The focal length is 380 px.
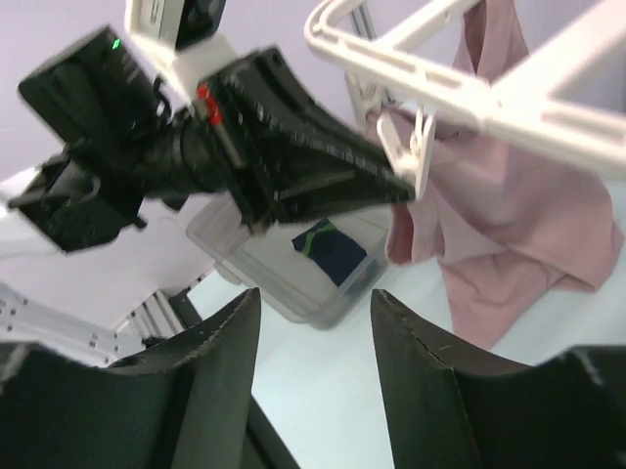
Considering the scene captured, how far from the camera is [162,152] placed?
0.261 m

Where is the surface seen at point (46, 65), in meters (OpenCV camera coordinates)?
(-0.156, -0.089, 0.237)

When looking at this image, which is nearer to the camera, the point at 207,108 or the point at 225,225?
the point at 207,108

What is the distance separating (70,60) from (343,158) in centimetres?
16.4

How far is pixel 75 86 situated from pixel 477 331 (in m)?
0.476

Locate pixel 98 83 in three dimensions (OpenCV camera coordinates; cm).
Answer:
(-12.8, -8.0, 24.0)

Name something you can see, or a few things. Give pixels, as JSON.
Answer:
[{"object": "pink cloth", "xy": [518, 224]}, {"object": "clear bin", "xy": [283, 289]}]

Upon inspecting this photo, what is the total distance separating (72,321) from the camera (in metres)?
0.470

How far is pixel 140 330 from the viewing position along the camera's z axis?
0.713 metres

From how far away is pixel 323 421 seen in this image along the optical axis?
490 millimetres

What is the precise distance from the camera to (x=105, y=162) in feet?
0.898

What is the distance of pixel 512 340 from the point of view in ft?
1.516

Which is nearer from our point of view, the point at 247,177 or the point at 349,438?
the point at 247,177

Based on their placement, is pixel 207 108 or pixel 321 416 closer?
pixel 207 108

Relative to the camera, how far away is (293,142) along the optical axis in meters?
0.228

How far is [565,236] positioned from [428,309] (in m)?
0.189

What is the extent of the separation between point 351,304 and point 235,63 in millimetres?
430

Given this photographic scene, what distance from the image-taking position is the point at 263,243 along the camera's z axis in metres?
0.728
